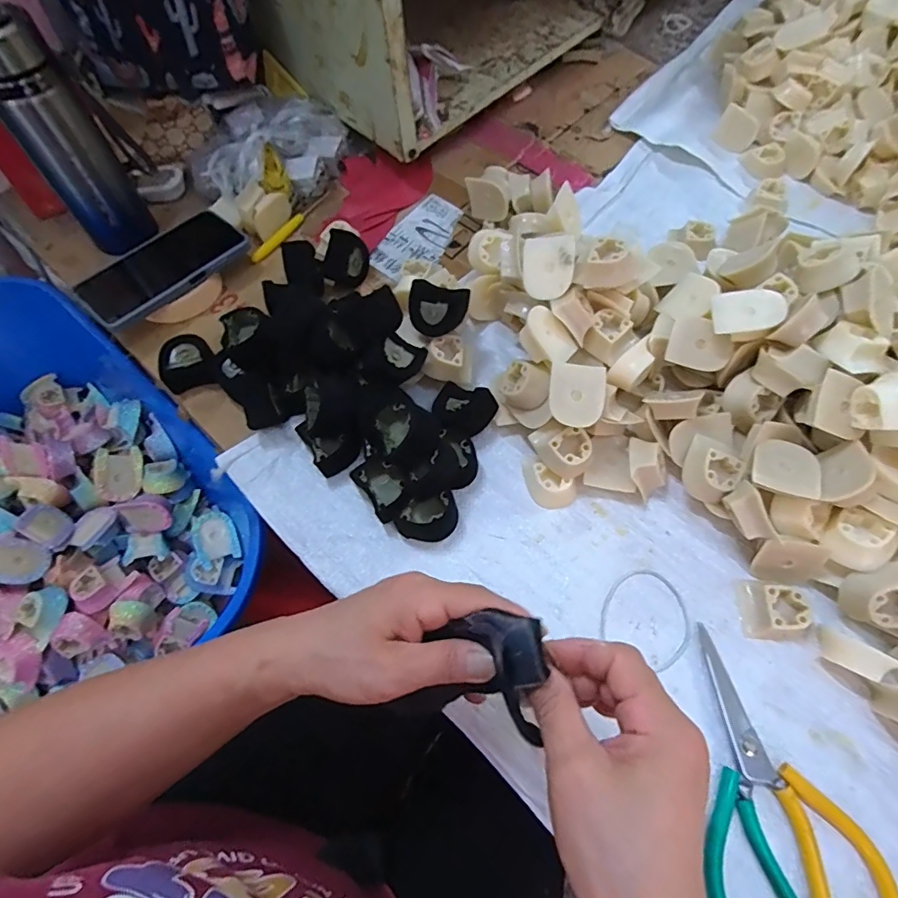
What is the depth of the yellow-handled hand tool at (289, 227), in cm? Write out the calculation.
Edge pixels: (250, 261), (319, 201)
Physical span across the line of sight ≈ 10.5 cm
Span in pixels = √((319 − 250)² + (261 − 201)²) = 91 px
Focal length ≈ 490 px
Distance = focal length × physical span / span in pixels = 490 × 10.5 / 91 = 56.5 cm
